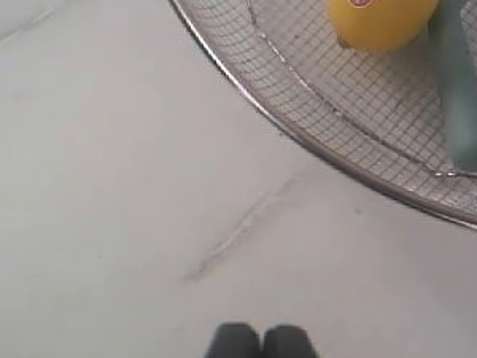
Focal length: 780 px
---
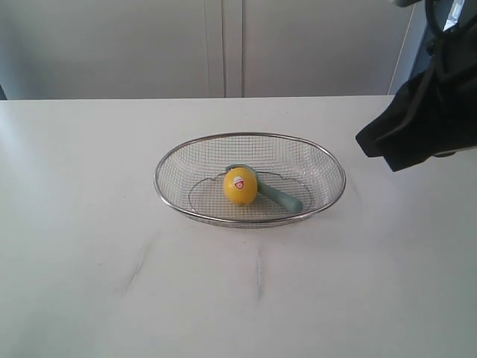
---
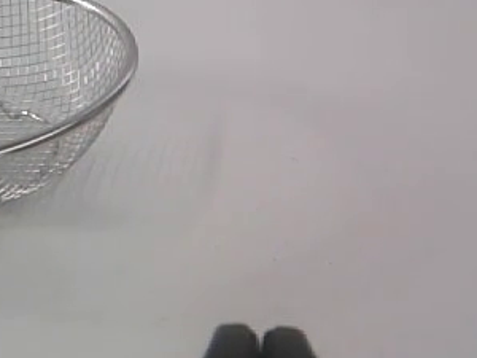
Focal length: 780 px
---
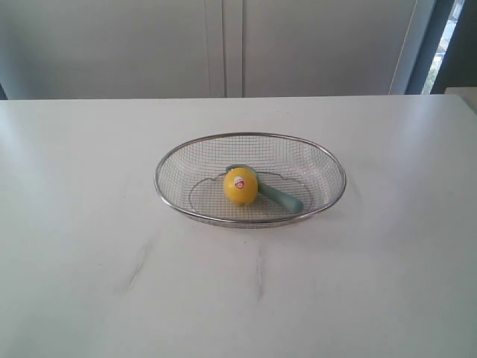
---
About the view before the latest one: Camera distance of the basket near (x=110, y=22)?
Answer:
roughly 43.2 cm
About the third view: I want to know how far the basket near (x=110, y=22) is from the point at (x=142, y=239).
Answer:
roughly 12.7 cm
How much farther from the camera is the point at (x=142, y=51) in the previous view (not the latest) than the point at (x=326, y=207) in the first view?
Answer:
12.9 cm
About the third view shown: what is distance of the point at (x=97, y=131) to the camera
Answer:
roughly 38.2 cm
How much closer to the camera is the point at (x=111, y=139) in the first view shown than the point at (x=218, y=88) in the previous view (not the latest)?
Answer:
7.1 cm
